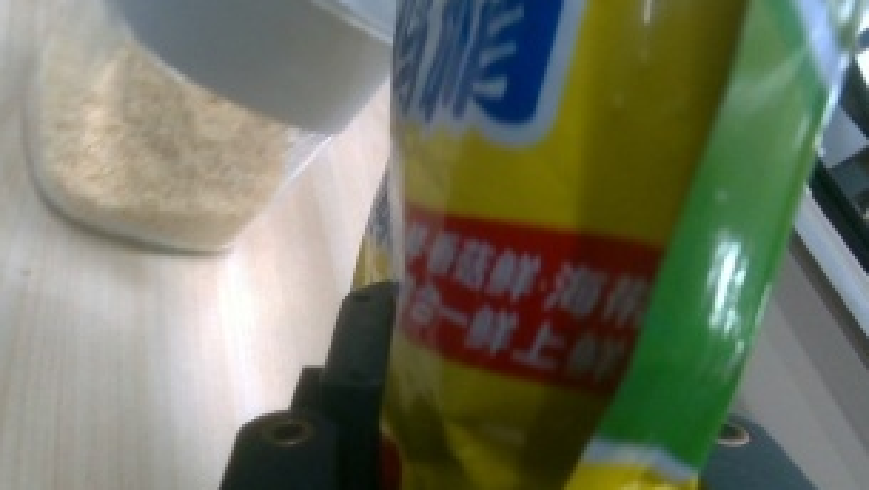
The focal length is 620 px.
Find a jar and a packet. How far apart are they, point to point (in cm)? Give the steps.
Jar: pixel (215, 55), depth ≈ 14.8 cm
Packet: pixel (616, 72), depth ≈ 4.9 cm
Offset in the image plane ≈ 7.4 cm
Depth offset = 14.8 - 4.9 = 9.9 cm
Total distance = √(offset in the image plane² + depth offset²) = √(7.4² + 9.9²) = 12.4 cm
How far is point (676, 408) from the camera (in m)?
0.06
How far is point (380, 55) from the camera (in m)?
0.16
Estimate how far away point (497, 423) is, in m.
0.06
